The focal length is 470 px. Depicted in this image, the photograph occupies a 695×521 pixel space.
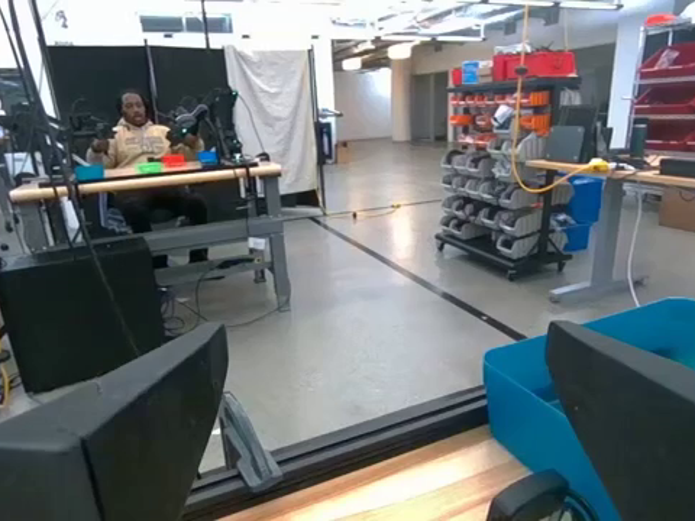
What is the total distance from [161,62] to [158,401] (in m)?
3.318

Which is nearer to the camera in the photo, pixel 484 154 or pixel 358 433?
pixel 358 433

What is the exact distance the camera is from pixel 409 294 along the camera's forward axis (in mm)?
2943

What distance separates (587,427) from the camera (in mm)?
92

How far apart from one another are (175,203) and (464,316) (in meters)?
1.700

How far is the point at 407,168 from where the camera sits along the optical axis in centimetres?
530.4

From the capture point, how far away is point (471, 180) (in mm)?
3408

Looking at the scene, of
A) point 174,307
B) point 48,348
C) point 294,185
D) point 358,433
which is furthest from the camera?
point 294,185

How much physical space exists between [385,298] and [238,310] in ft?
2.954

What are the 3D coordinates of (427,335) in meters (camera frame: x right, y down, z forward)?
(0.419, 0.389, 2.443)

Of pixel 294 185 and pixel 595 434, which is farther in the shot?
pixel 294 185

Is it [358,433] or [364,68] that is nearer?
[358,433]

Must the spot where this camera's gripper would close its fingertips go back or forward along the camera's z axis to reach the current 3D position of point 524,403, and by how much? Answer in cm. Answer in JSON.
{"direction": "forward", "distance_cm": 21.7}

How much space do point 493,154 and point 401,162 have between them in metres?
2.287

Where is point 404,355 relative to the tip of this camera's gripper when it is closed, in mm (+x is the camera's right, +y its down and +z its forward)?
(266, 439, 2155)

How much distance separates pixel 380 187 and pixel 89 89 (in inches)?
121.05

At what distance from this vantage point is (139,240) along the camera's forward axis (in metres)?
2.129

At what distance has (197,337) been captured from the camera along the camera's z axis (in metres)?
0.094

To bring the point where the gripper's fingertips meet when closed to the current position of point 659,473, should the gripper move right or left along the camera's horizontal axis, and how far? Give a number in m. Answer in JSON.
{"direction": "right", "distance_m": 0.039}

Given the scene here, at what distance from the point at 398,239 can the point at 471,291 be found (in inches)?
49.02

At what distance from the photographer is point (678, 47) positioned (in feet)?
15.291

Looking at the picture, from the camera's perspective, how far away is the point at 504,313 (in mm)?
2648

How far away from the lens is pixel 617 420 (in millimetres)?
83

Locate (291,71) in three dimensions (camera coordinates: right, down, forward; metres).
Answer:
(-0.451, -1.529, 3.801)

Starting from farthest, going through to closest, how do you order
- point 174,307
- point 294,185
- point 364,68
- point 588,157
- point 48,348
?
point 364,68 → point 294,185 → point 174,307 → point 588,157 → point 48,348

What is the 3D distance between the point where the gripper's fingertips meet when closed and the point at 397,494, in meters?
0.262

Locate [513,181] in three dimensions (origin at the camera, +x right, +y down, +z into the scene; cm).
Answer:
(104.7, -49.8, 295.5)
